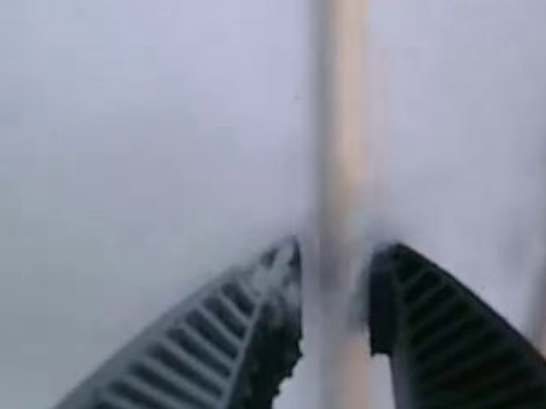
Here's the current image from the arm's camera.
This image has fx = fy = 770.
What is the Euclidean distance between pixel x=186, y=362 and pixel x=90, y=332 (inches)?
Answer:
Roughly 1.7 in.
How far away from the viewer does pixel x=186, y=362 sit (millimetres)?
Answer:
Roughly 105 mm.
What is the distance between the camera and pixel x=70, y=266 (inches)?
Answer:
Roughly 5.4 in.
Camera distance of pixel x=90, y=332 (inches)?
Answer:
Roughly 5.6 in.
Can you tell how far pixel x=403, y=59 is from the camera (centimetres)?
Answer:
Roughly 11.8 cm.
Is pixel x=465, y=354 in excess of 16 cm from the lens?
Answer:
No.
